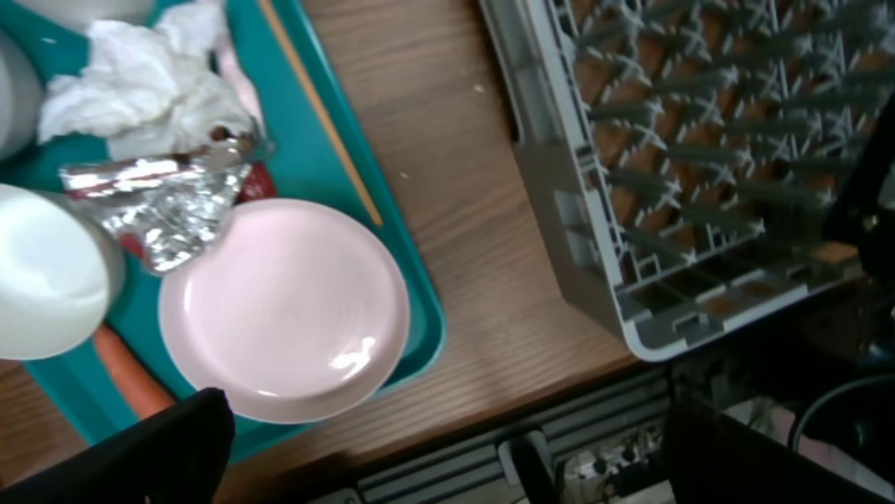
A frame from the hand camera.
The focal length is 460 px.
Lateral offset direction of the teal tray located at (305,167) relative to the TCP: left or right?
left
The white bowl located at (60,256), left or right of the fingertips, and how much?
About 28.5 cm left, I think.
By how much should the gripper move forward to bring its tips level with the teal tray?
That'd be 26.5 cm.
